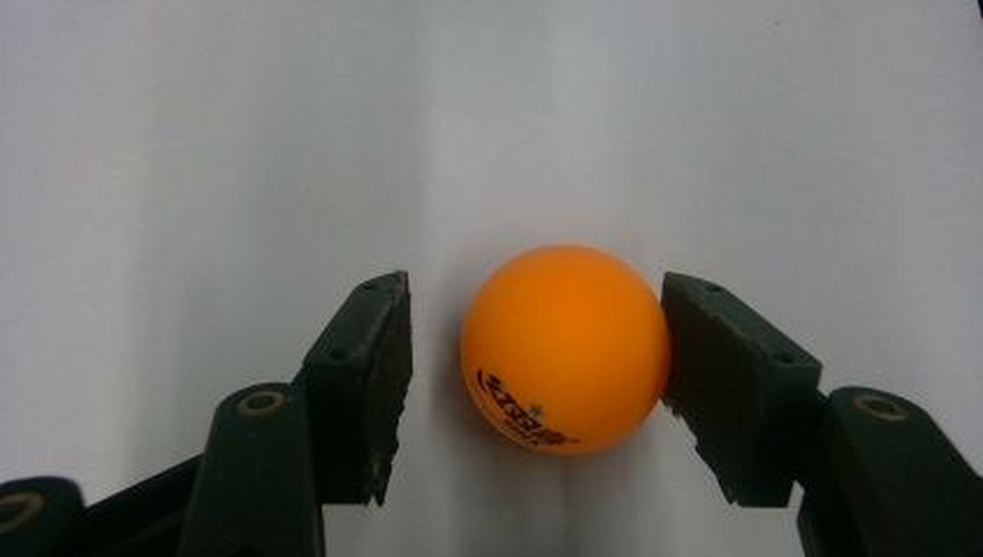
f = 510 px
Q1. Let's figure out how wide the ball is. Round it. Write numbers in words.
A1. Four centimetres.

